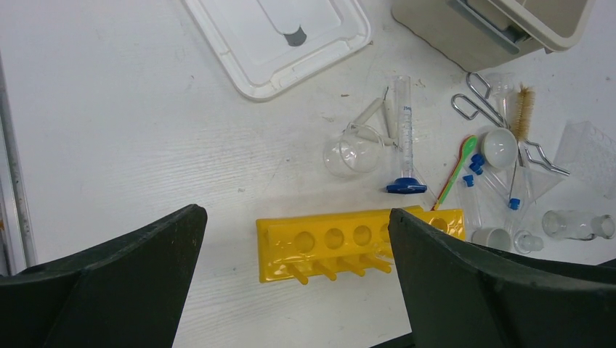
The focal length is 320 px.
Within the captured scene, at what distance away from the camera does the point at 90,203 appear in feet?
1.16

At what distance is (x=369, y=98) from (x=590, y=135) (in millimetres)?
429

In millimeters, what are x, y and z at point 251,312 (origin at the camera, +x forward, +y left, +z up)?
(389, 68, -168)

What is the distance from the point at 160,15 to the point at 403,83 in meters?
0.34

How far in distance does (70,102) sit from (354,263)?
370 mm

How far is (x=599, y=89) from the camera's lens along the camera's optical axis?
1.862 feet

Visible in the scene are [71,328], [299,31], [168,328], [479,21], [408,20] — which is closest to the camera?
[71,328]

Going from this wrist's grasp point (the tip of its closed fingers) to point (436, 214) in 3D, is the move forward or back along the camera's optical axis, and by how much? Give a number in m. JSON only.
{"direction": "forward", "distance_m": 0.210}

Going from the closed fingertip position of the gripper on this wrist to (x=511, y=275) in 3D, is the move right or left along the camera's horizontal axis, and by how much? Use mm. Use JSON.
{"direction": "right", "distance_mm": 51}

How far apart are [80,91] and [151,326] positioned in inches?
14.40

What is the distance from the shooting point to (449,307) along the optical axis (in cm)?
8.6

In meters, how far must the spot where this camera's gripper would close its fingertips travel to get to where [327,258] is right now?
0.20

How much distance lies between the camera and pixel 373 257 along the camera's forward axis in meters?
0.35

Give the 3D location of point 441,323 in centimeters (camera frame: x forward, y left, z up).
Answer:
(9.1, -4.0, -4.3)

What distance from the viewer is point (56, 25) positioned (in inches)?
14.09

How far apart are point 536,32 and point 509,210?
269mm

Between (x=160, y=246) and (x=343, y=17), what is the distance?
0.43m

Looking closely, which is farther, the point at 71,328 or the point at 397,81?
the point at 397,81

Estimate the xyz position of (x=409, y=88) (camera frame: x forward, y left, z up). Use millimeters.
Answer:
(466, -153, 134)

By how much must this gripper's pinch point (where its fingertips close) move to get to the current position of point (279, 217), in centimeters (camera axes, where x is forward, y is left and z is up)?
(25.7, 3.0, -3.5)

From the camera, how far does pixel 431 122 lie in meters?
0.47

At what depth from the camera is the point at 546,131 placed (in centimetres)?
52.9

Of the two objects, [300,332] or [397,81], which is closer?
[300,332]

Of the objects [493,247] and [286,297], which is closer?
[286,297]

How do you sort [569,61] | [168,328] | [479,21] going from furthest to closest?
[569,61], [479,21], [168,328]

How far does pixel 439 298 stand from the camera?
0.301ft

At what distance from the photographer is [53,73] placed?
35.4 centimetres
